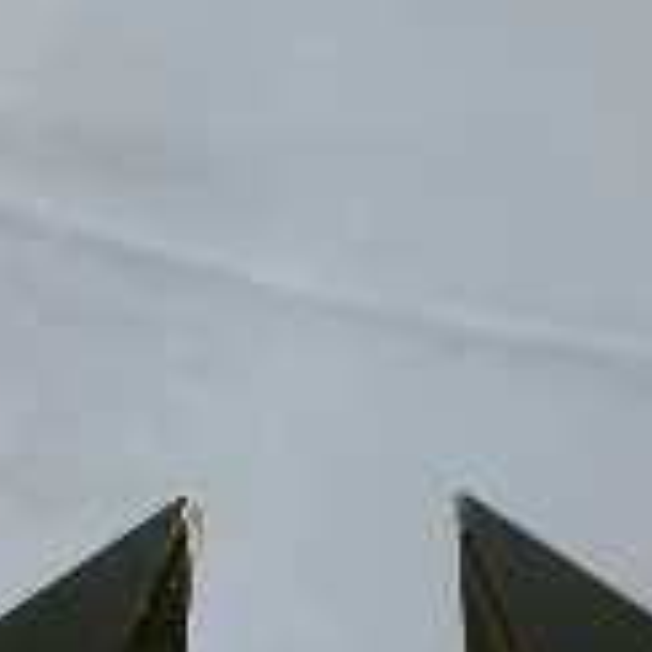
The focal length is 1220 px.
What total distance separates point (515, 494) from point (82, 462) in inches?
5.63

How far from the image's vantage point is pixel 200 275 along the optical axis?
1.269 feet

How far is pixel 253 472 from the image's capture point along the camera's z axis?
15.21 inches

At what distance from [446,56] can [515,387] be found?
98 millimetres

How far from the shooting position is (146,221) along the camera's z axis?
0.391 m

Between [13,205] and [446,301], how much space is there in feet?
0.490

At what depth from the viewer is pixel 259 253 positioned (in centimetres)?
38.1

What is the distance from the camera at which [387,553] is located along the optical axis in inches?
14.77

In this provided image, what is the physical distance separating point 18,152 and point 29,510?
12.1 cm

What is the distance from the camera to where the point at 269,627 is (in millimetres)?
389

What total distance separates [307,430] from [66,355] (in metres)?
0.087

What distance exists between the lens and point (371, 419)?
1.227 feet

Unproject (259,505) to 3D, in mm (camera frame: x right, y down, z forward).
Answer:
(-21, 57, 387)

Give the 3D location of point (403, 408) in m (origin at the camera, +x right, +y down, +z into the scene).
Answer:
(0.023, 0.025, 0.371)

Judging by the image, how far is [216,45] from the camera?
0.380 metres

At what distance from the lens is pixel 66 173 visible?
15.69 inches

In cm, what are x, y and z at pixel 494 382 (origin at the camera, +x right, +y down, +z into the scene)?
(4.9, 1.7, 36.2)

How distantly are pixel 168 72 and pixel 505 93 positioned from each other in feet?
0.348
